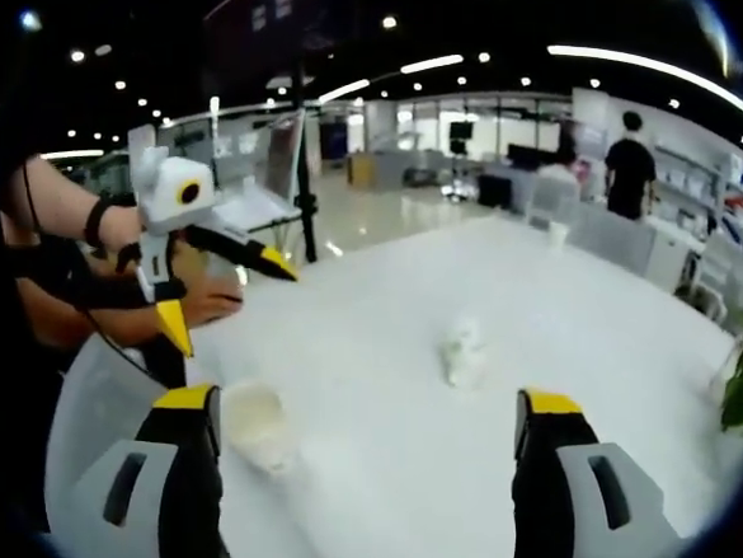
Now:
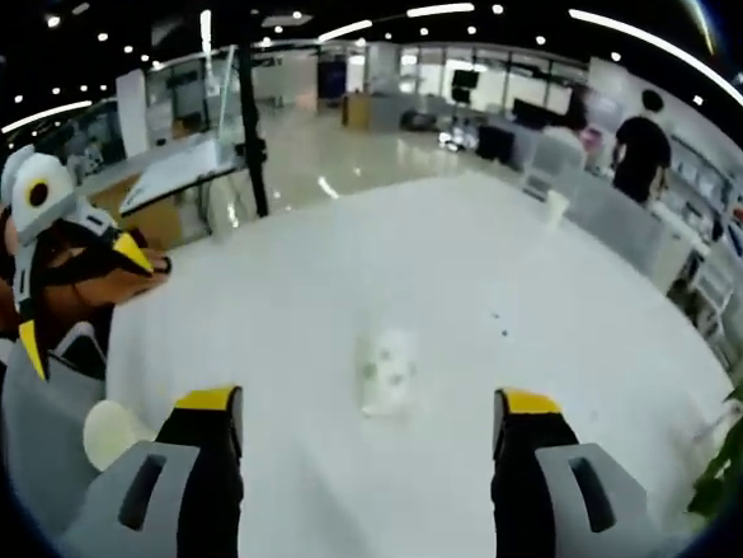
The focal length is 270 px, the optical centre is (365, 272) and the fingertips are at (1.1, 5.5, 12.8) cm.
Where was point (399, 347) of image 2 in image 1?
[474, 329]
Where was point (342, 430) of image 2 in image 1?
[432, 399]
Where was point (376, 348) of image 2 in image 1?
[455, 332]
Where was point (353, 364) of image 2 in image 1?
[434, 352]
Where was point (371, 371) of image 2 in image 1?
[457, 347]
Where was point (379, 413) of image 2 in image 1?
[462, 381]
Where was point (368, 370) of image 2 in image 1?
[455, 346]
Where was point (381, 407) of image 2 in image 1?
[468, 370]
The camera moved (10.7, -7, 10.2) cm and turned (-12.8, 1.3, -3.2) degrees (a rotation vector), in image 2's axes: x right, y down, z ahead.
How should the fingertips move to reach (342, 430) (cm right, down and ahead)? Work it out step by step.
Match in image 1: (432, 399)
Lens distortion: significant, but it mostly cancels in the depth
Without the rotation = (432, 399) rotated by (12.8, -1.3, 3.2) degrees = (416, 334)
Shift in y = 334 − 430 = -96 px
Pixels from centre = 334 − 272 = 62 px
Depth = (focal length × move down − pixels from centre × move ahead) / shift = (270 × (-7) − 62 × 10.2) / (-96) = (-1890 − 632.4) / (-96) = -2522.4 / (-96) = 26.3 cm
Right of the camera ≈ -2.6 cm
Down from the camera ≈ 17.6 cm
Offset = (right, down, depth) − fingertips = (-2.6, 17.6, 26.3) − (1.1, 5.5, 12.8) = (-3.7, 12.1, 13.5) cm
Between the fingers? no
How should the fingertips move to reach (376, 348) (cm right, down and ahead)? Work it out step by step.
Match in image 1: (455, 332)
Lens distortion: small
Without the rotation = (455, 332) rotated by (12.8, -1.3, 3.2) degrees = (444, 275)
Shift in y = 275 − 348 = -73 px
Pixels from centre = 275 − 272 = 3 px
Depth = (focal length × move down − pixels from centre × move ahead) / shift = (270 × (-7) − 3 × 10.2) / (-73) = (-1890 − 30.6) / (-73) = -1920.6 / (-73) = 26.3 cm
Right of the camera ≈ 1.1 cm
Down from the camera ≈ 7.7 cm
Offset = (right, down, depth) − fingertips = (1.1, 7.7, 26.3) − (1.1, 5.5, 12.8) = (0.0, 2.2, 13.5) cm
Between the fingers? no
